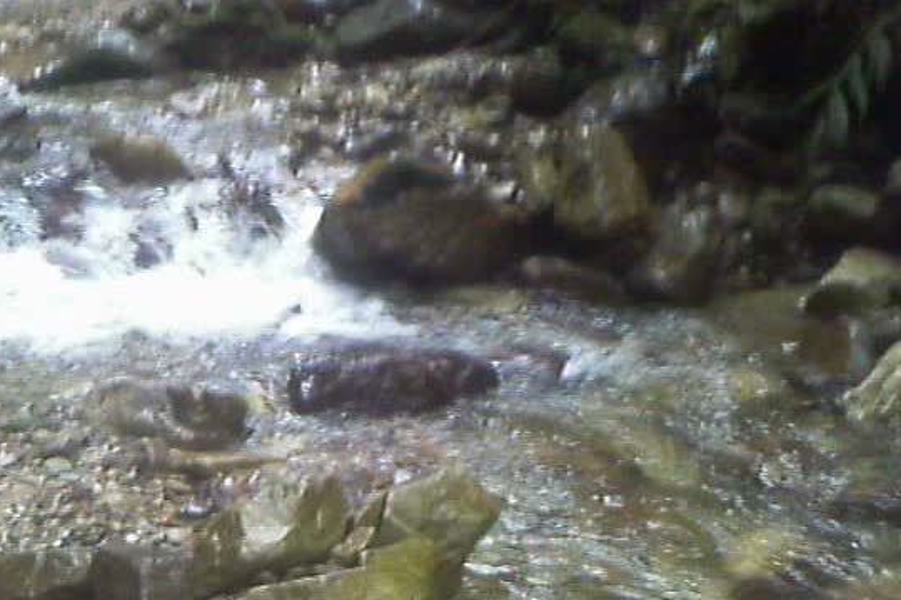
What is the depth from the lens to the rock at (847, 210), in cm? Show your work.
Edge pixels: (806, 210), (880, 210)
True size across the line of sight ≈ 32.5 cm
Size in the image = 880 - 806 = 74 px
Focal length ≈ 1390 px
Distance = focal length · true size / size in the image = 1390 · 32.5 / 74 = 610.5 cm
